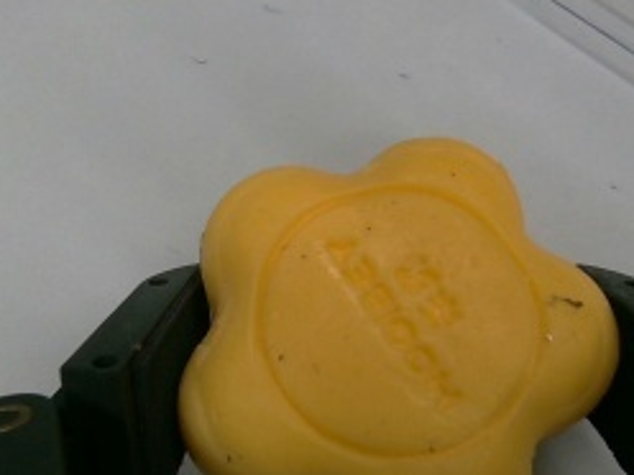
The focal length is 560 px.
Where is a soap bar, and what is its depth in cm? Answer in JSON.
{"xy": [410, 348], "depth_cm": 7.2}
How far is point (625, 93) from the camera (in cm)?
12.9
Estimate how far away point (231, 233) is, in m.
0.07
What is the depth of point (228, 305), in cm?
6.9
